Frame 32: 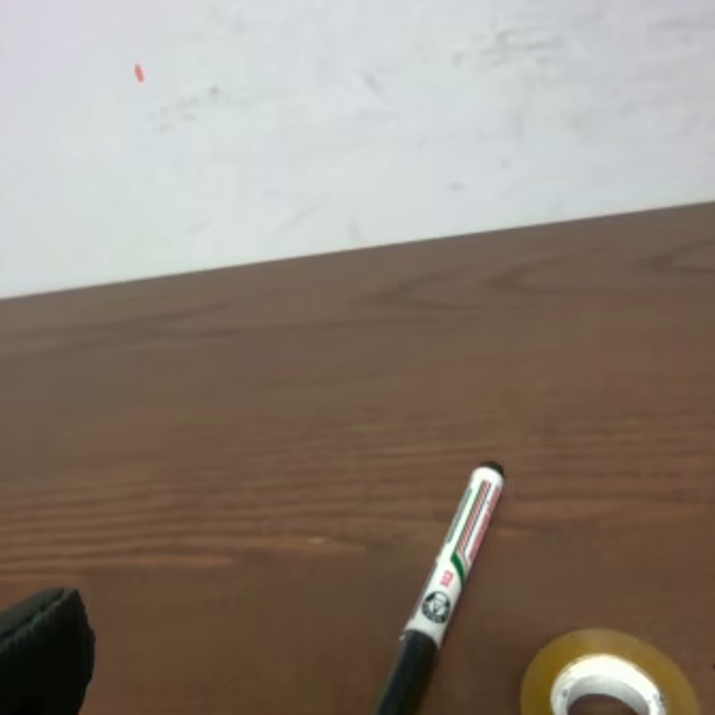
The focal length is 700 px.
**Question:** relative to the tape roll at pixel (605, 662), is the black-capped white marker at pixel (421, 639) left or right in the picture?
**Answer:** left

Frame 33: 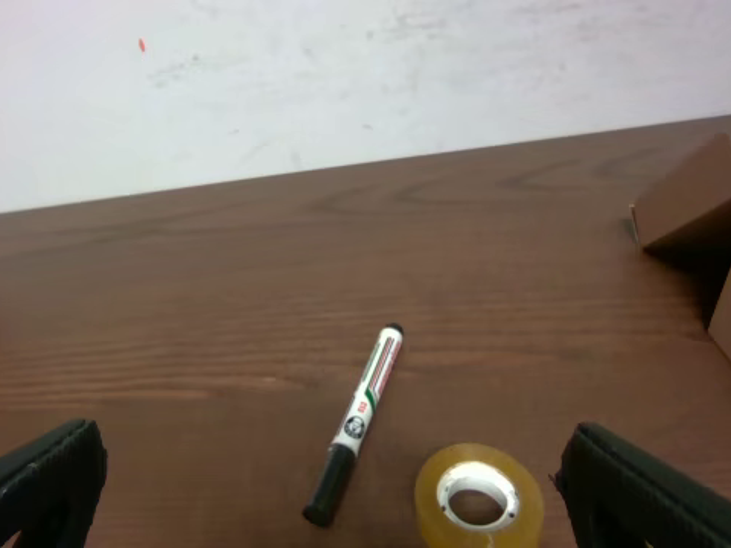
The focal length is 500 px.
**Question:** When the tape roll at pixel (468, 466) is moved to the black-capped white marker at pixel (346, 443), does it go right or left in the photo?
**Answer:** left

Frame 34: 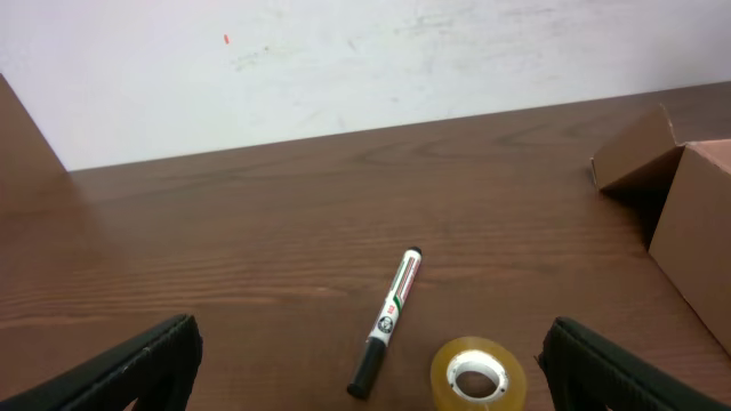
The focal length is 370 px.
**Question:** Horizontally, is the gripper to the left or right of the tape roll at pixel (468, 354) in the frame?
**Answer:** left

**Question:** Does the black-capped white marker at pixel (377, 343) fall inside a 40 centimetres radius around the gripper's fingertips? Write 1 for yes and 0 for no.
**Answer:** 1

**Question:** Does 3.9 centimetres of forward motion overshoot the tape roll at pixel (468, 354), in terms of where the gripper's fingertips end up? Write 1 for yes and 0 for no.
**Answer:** 0

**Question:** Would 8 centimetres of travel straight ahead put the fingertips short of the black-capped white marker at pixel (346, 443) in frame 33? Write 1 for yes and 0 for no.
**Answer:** 1

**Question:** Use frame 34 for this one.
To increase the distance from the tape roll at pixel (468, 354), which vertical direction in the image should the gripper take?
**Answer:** up

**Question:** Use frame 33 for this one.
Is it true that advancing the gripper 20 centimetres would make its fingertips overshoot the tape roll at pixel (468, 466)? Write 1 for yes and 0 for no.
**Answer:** 1

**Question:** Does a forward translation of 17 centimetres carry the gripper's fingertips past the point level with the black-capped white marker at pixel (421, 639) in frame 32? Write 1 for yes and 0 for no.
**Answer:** 1

